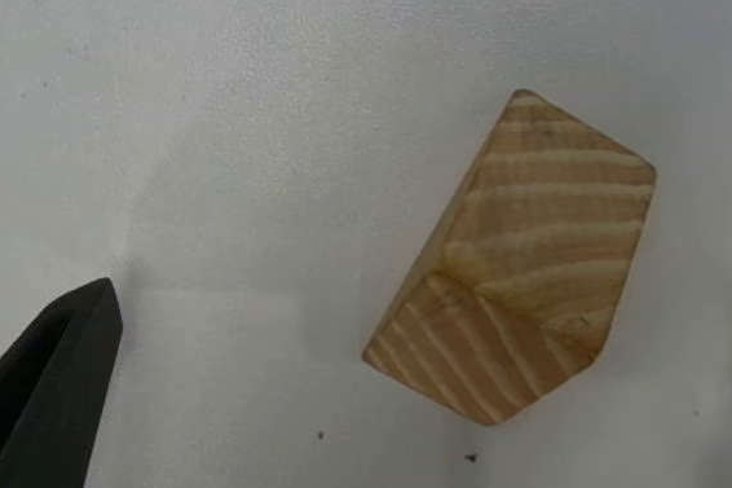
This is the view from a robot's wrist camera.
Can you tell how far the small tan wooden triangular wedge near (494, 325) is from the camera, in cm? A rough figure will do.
About 11 centimetres.

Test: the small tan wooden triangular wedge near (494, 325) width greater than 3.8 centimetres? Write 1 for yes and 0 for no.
0

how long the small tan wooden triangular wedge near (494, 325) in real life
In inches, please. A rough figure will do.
About 2 inches, I think.

